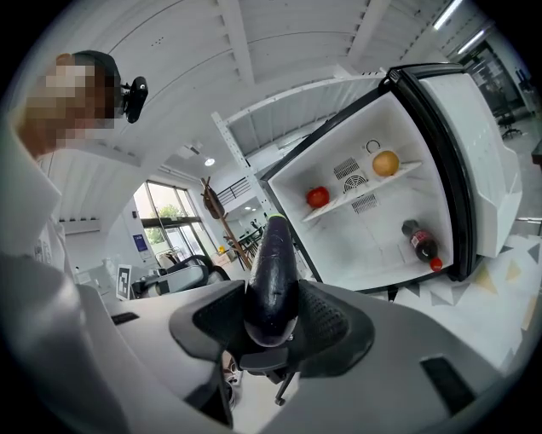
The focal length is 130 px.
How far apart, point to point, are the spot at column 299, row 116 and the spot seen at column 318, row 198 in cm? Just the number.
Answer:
110.0
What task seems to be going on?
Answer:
Putting an eggplant into a fridge
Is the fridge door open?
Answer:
Yes, it's open.
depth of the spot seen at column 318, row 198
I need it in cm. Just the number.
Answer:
43.5
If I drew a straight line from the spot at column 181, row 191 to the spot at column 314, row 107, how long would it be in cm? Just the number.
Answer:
626.1
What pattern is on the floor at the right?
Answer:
The pale floor has scattered triangles in grey and tan.
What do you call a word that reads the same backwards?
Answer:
A palindrome
